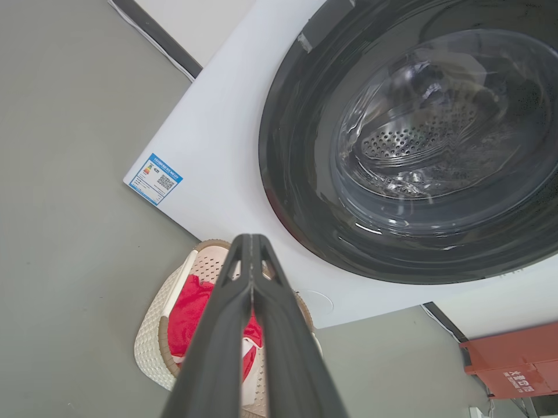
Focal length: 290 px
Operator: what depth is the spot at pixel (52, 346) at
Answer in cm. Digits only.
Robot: 37.2
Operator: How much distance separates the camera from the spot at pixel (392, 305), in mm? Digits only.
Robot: 632
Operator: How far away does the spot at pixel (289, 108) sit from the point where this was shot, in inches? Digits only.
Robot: 14.6
